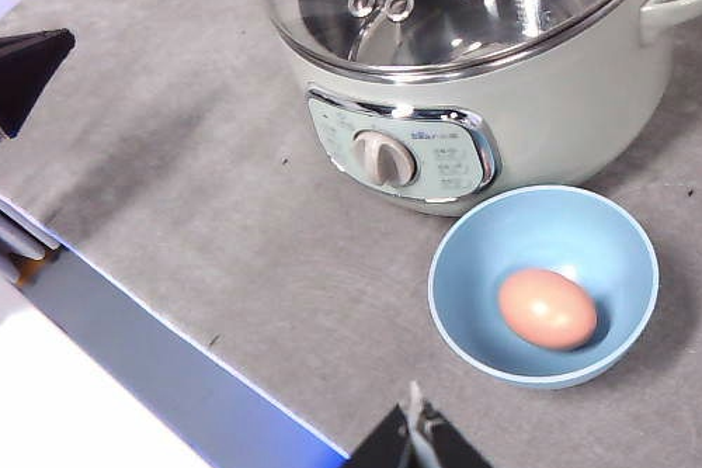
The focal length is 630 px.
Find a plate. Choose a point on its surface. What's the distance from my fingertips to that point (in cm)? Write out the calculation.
Where the fingertips would meet: pixel (415, 418), depth ≈ 13.4 cm
Plate: pixel (483, 256), depth ≈ 38.1 cm
Forward = object depth − fingertip depth = 38.1 − 13.4 = 24.7 cm
Right of the fingertips ≈ 4.1 cm
Down from the fingertips ≈ -5.0 cm
Total distance = √(forward² + right² + down²) = √(24.7² + 4.1² + (-5.0)²) = 25.5 cm
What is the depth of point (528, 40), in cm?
30.3
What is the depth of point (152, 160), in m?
0.541
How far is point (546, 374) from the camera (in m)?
0.344
